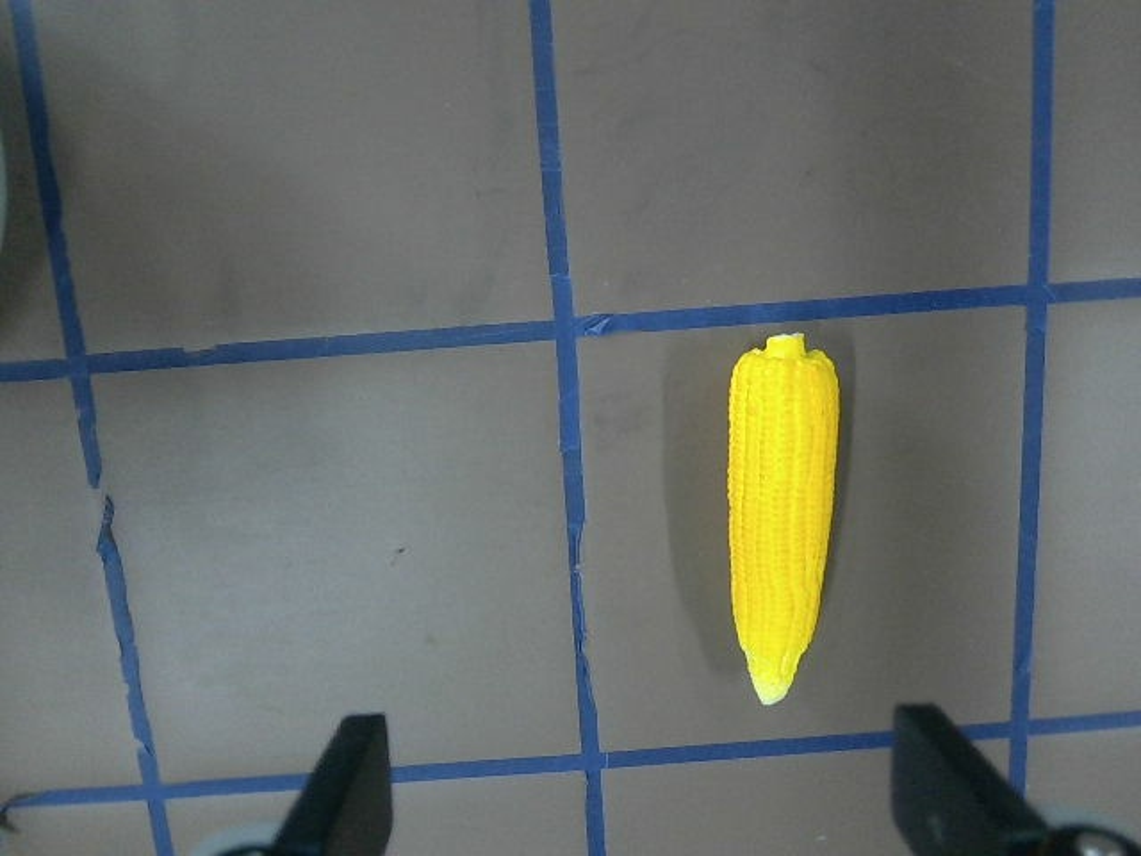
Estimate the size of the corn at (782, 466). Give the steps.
Real span ≈ 18.6 cm
Edge pixels: (777, 702), (785, 336)
Span in the image = √((785 − 777)² + (702 − 336)²) = 366 px
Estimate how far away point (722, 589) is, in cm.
44.1
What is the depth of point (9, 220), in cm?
39.9
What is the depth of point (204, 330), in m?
0.411
